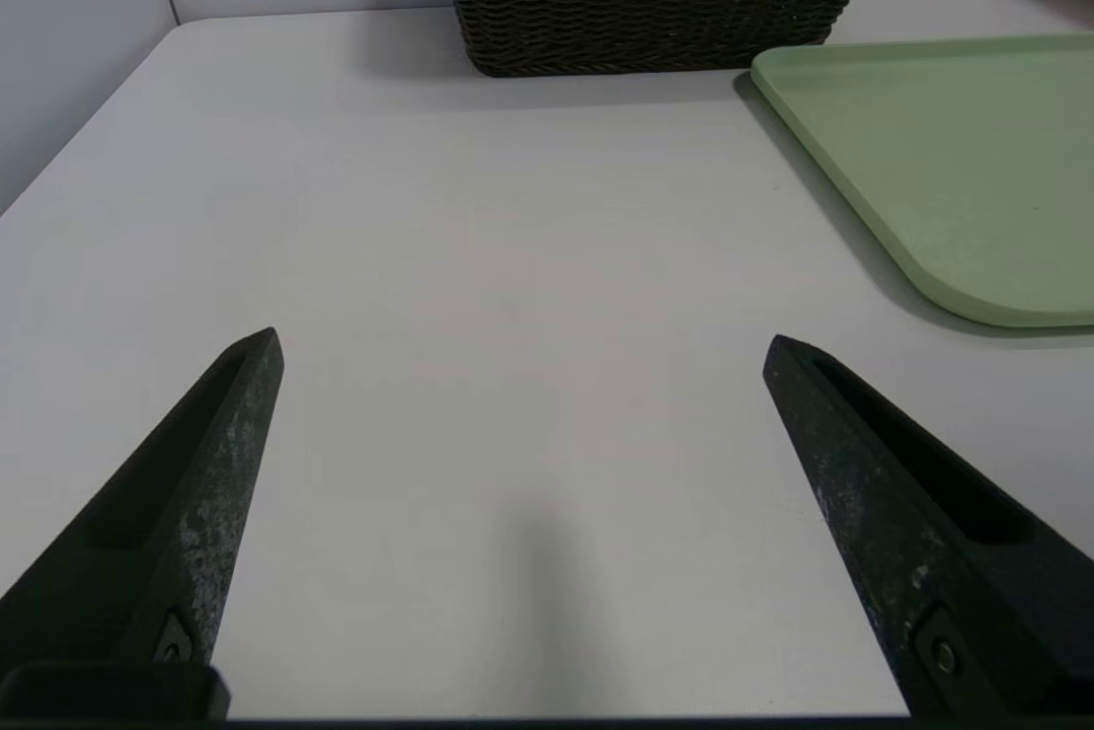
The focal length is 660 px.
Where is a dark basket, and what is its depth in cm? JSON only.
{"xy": [530, 37], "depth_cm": 41.1}
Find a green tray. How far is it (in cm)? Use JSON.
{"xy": [957, 133], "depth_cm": 35.3}
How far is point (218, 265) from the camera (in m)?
0.299
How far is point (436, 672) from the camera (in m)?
0.167
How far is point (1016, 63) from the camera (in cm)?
41.5
